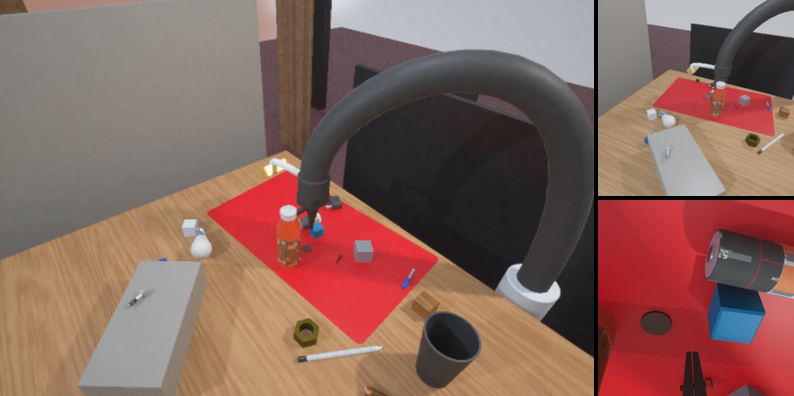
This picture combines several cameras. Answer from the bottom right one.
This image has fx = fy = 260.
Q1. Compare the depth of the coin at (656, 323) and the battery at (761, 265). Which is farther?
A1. The farther one is the coin.

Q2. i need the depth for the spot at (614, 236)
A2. Roughly 13.4 cm.

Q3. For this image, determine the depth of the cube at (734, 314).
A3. It's about 13.7 cm away.

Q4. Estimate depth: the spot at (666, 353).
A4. The depth is 19.3 cm.

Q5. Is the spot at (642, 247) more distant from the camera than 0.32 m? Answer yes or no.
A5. No.

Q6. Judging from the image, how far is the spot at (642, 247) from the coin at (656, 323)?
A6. They're about 5.5 cm apart.

